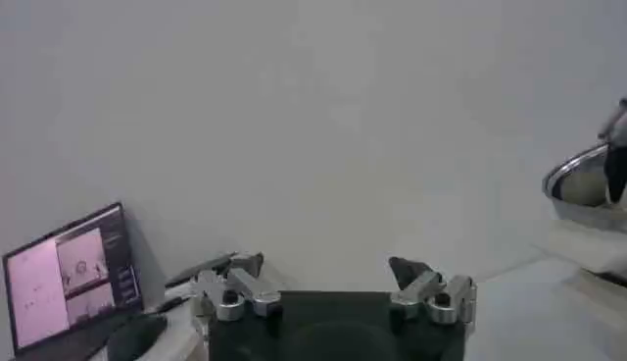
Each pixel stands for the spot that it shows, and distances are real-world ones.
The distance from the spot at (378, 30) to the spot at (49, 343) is 993 mm.
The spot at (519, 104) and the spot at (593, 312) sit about 403 mm from each other.
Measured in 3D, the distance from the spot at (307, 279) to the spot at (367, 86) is 427 mm.
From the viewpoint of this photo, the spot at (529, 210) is 609 mm away.
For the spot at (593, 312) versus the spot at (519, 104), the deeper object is the spot at (519, 104).
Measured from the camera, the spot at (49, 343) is 744 mm away.
